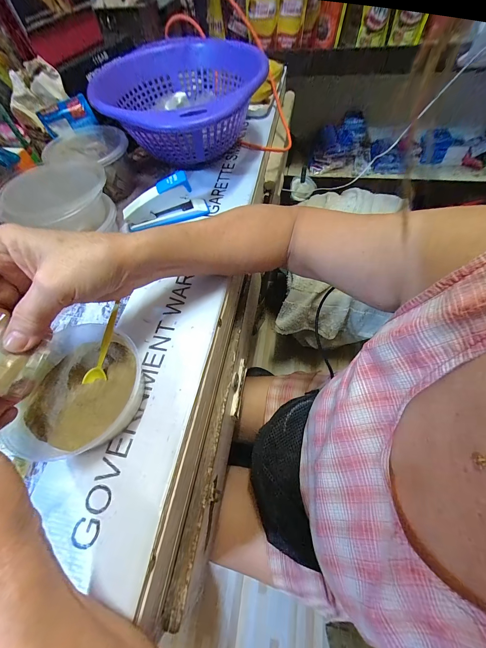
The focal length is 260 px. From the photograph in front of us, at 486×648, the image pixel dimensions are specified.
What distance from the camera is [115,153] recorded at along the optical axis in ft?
1.208

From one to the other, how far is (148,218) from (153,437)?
0.936 feet

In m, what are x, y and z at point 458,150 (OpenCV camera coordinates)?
(0.707, -0.570, 0.843)

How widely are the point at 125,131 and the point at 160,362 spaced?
0.365 m

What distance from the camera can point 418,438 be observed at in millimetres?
205

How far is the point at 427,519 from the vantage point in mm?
185

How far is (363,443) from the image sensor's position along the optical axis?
246 millimetres

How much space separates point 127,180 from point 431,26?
748mm

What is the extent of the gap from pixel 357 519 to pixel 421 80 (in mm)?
1109

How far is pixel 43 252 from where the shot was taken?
0.578ft

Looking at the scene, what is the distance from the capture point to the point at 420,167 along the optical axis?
2.817ft

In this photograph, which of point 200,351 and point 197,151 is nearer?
point 200,351

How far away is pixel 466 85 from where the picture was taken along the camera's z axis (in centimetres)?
75.9

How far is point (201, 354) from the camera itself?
266 millimetres

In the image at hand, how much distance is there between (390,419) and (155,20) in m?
0.781

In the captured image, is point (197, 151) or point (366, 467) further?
point (197, 151)

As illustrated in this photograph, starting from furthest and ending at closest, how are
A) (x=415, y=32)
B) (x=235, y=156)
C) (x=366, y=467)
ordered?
(x=415, y=32) > (x=235, y=156) > (x=366, y=467)

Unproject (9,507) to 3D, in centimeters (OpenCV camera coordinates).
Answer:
(-11.9, 9.3, 13.1)

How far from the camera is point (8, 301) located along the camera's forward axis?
7.45 inches

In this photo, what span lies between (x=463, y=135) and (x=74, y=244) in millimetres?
1202

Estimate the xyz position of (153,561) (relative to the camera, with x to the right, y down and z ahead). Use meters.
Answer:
(-0.067, 0.177, 0.192)

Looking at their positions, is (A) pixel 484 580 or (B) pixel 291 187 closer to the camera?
(A) pixel 484 580

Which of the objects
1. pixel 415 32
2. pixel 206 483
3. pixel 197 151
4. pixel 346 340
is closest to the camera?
pixel 206 483
